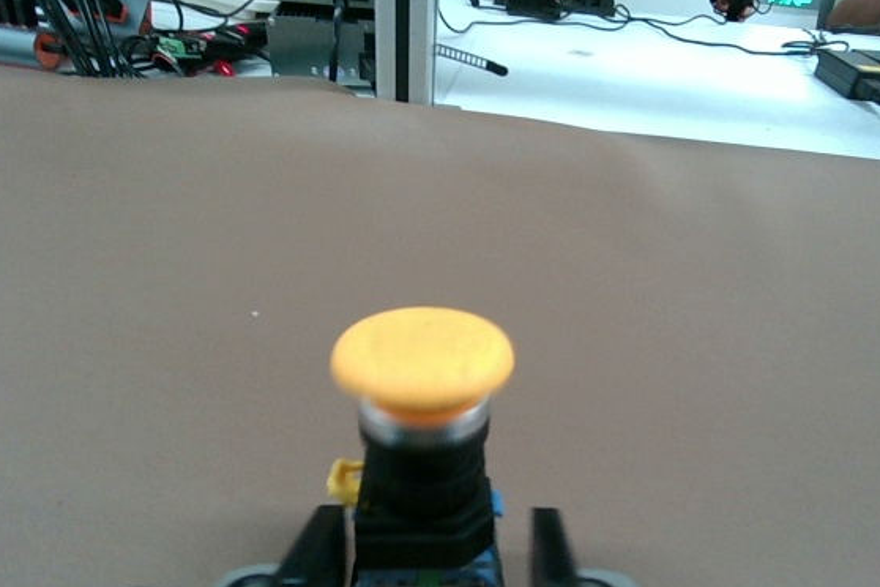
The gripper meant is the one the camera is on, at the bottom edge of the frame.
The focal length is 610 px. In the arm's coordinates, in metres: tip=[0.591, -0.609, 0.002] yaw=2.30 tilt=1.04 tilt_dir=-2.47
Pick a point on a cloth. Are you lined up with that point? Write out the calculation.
Cloth: pixel (661, 354)
Where the gripper would land if lowered vertically: (438, 575)
Offset right in the picture ≈ 0.089 m
Offset up in the picture ≈ 0.111 m
Picture right, in the arm's axes = (cos(yaw), sin(yaw)) = (cos(2.30), sin(2.30)) = (-0.666, 0.746)
Picture up, in the arm's axes = (-sin(yaw), cos(yaw)) = (-0.746, -0.666)
Move = offset right · picture right + offset up · picture up = 0.089 · (-0.666, 0.746) + 0.111 · (-0.746, -0.666) = (-0.142, -0.008) m
Target = tip + move = (0.591, -0.609) + (-0.142, -0.008) = (0.449, -0.617) m
Length of the move = √((-0.142)² + (-0.008)²) = 0.142 m
Lined up (within 0.02 m)? 0.142 ≥ 0.02, so no
